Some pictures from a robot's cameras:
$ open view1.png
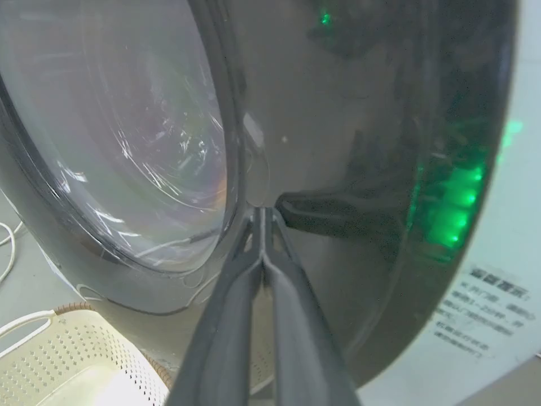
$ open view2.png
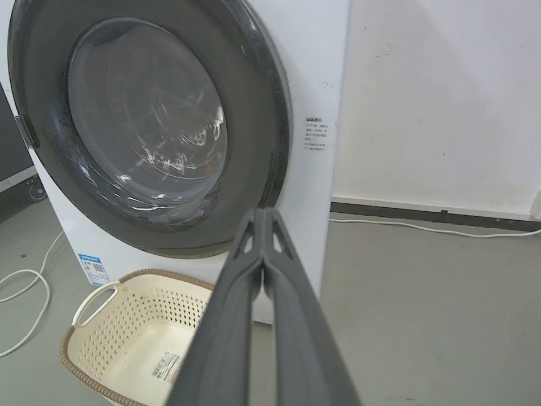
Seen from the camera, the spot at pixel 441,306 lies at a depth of 0.704 m.
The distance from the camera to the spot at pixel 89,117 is 0.487 m.
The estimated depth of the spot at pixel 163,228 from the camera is 0.493 m.
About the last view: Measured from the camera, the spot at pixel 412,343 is 0.624 m away.
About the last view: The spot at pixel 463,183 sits 0.906 m from the camera.
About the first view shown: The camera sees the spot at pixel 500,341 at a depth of 0.121 m.
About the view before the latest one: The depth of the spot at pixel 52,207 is 0.293 m.
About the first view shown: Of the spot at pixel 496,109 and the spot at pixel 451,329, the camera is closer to the spot at pixel 496,109.
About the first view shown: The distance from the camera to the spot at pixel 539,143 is 0.085 m.
